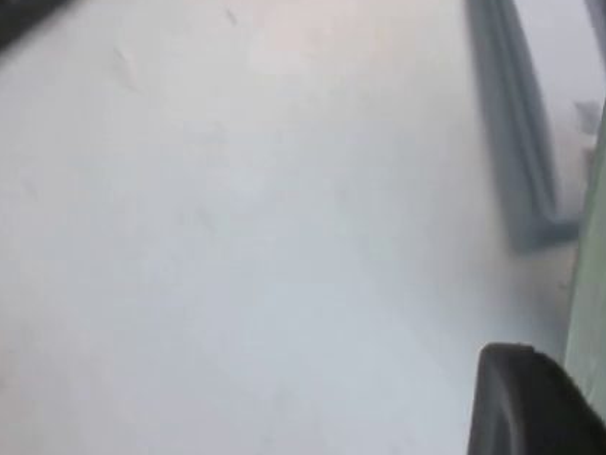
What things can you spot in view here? Pale surface, white and grey object, pale green strip, dark gripper part, dark corner patch
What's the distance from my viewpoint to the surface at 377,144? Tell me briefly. Roughly 35.5 cm.
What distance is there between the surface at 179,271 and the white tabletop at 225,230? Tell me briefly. About 2.4 cm.
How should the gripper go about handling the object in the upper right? Get a clearer view of it first, then approach slowly and grip it gently by its edges.
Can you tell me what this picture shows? It is a blurry close view of a mostly bare, pale surface, with a white and grey object at the upper right and a dark gripper part at the lower right.
